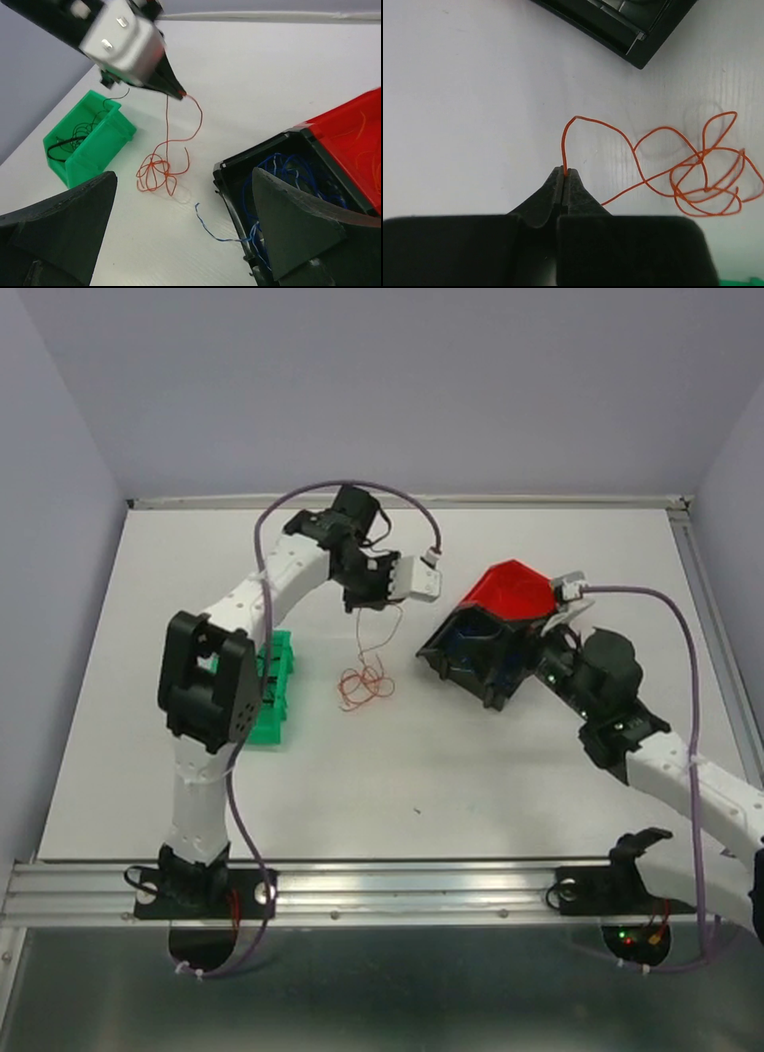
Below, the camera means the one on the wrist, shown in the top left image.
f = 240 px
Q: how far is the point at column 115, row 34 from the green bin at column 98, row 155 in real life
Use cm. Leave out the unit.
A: 32
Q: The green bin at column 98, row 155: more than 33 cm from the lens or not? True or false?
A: True
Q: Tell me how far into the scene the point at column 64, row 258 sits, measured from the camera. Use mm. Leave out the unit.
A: 88
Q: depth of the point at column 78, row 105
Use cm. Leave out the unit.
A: 49
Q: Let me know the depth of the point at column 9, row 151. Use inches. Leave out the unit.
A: 26
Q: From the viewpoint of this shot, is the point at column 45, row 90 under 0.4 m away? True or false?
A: False
